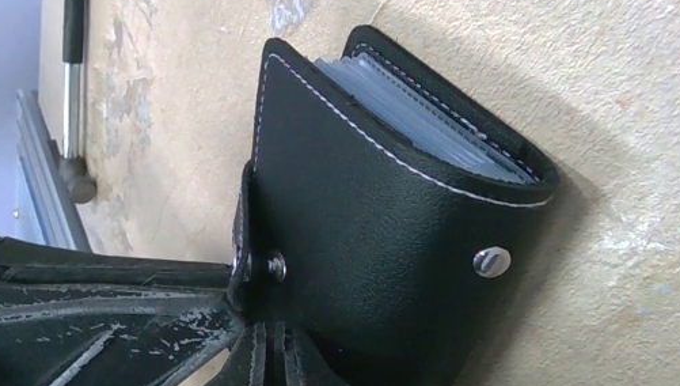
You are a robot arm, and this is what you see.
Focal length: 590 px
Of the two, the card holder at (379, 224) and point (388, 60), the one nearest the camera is the card holder at (379, 224).
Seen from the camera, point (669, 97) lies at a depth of 3.8 inches.
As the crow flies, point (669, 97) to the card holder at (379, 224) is 2.1 inches.
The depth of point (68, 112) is 14.5 inches.
